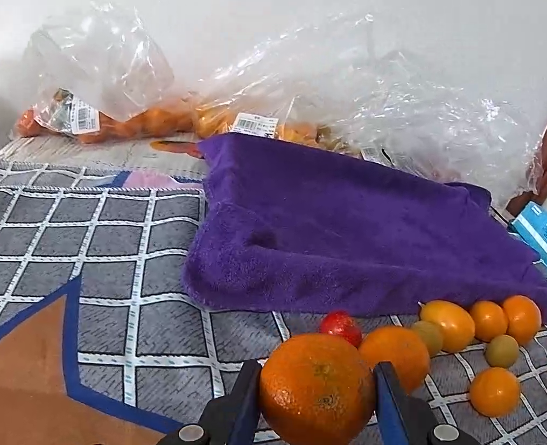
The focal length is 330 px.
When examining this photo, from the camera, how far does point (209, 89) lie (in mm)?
411

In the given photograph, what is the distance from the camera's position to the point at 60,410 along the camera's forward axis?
10.3 cm

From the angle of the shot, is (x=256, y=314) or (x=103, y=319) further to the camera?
(x=256, y=314)

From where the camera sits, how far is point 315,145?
0.42 meters

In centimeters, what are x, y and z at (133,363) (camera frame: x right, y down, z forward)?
(-6.7, 6.2, 13.4)

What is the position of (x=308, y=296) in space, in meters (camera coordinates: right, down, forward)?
(0.020, 0.042, 0.186)

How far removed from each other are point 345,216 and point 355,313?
0.13 metres

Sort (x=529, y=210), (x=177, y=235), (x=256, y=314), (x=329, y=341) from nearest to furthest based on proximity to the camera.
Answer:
(x=329, y=341)
(x=256, y=314)
(x=177, y=235)
(x=529, y=210)

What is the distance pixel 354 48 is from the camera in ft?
1.30

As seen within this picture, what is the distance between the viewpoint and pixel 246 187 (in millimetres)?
272

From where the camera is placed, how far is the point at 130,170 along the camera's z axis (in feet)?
0.98

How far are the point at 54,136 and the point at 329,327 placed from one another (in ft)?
1.26

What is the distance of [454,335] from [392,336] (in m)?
0.06

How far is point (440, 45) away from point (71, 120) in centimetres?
55.2

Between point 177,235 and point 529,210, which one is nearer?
point 177,235

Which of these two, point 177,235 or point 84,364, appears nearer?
point 84,364

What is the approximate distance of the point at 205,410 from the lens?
0.08 m

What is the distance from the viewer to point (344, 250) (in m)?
0.26

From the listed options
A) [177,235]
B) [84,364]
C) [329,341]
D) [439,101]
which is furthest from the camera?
[439,101]

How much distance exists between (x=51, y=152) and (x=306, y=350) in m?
0.35

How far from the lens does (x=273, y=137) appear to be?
0.40 metres

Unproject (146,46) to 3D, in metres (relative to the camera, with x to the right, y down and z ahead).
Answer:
(-0.116, -0.161, 0.251)

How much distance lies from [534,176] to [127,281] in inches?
25.78
